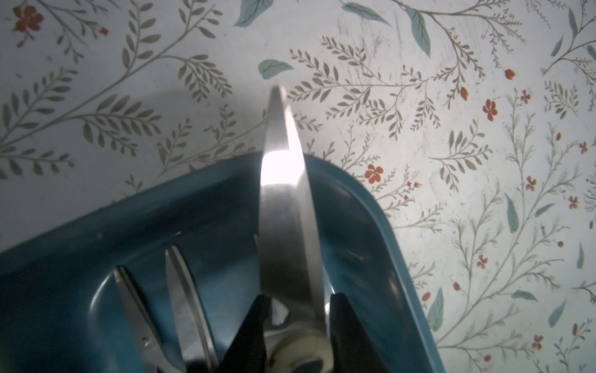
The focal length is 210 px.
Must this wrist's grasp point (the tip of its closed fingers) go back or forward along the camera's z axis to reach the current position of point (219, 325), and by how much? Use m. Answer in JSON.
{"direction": "forward", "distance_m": 0.030}

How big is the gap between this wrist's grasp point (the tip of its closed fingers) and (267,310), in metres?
0.018

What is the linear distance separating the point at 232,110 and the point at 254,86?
21mm

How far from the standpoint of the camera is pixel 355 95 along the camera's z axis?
0.153 meters

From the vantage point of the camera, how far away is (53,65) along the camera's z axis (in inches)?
4.36

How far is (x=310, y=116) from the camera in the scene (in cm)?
14.5

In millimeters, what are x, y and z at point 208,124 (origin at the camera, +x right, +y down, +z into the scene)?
(-55, -35, 129)

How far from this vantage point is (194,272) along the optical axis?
12.0cm

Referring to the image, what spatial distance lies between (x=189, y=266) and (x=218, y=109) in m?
0.090

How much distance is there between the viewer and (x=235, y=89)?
0.133 metres

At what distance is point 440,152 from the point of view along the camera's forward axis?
17.0 cm

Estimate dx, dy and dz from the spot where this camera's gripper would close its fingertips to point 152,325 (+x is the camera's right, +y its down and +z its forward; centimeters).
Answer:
(-7.9, 2.1, 1.8)

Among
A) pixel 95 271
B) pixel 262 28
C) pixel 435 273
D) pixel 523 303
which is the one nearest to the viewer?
pixel 95 271

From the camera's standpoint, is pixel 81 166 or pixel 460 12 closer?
pixel 81 166

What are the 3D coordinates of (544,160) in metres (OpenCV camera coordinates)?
(0.236, -0.023, 0.199)

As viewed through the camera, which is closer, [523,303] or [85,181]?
[85,181]

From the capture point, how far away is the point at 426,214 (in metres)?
0.167

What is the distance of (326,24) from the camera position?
14.8 cm

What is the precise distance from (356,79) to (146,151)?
0.476ft

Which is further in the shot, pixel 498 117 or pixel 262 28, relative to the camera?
pixel 498 117

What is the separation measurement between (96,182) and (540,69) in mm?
366

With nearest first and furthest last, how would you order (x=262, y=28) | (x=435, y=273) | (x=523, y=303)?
1. (x=262, y=28)
2. (x=435, y=273)
3. (x=523, y=303)

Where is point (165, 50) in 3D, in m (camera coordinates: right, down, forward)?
(-0.078, -0.075, 0.124)

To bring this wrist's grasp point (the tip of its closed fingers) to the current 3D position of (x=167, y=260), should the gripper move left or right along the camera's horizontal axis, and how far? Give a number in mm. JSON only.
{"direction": "left", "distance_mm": 73}

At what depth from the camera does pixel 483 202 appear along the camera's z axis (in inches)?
7.12

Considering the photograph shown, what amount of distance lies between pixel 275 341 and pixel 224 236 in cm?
6.7

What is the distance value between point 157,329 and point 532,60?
0.361m
